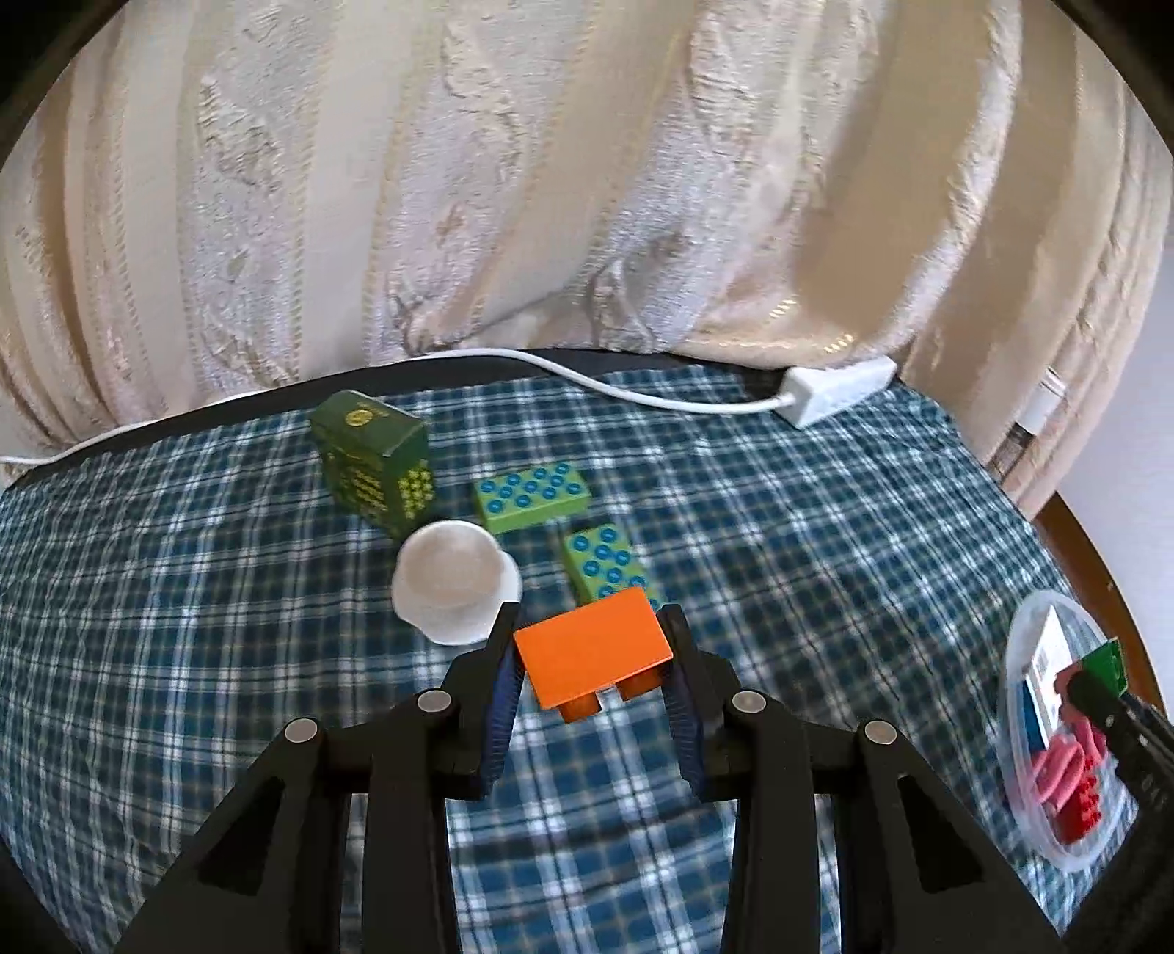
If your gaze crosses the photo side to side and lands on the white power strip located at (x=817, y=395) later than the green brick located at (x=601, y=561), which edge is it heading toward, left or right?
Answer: Right
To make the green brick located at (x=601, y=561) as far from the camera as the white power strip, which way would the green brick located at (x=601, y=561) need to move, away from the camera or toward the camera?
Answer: Away from the camera
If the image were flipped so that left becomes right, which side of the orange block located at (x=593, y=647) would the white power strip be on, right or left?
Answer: Left
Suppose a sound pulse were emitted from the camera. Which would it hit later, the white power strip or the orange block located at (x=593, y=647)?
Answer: The white power strip
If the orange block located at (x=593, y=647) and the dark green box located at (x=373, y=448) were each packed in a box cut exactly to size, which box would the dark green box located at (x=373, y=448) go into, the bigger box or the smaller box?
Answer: The bigger box
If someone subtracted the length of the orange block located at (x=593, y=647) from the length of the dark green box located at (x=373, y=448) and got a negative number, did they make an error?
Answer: Yes
